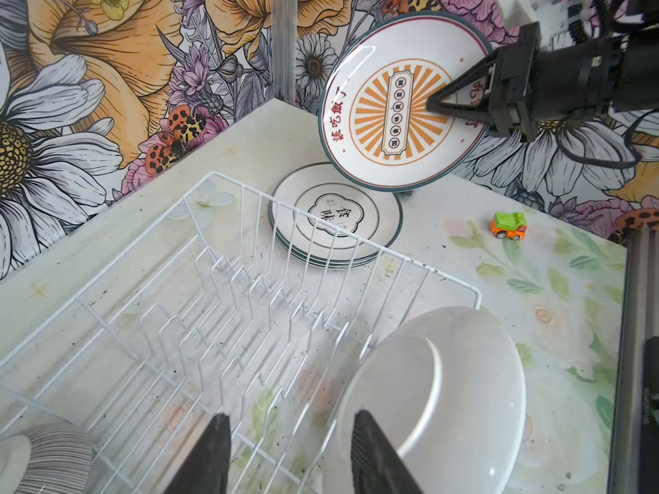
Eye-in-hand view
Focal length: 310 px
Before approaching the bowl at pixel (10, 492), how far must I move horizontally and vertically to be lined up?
Left: 21.0 cm / down: 16.5 cm.
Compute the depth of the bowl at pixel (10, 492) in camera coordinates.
Roughly 23.1 cm.
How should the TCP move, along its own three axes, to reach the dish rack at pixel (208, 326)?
Left: 10.4 cm / down: 16.3 cm / forward: 25.4 cm.
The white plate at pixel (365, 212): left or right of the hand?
Right.
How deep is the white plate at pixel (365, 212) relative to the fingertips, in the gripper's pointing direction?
Roughly 39.5 cm.
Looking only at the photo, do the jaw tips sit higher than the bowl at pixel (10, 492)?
Yes.
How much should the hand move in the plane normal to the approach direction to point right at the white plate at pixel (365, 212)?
Right: 12.0 cm / down: 7.0 cm.
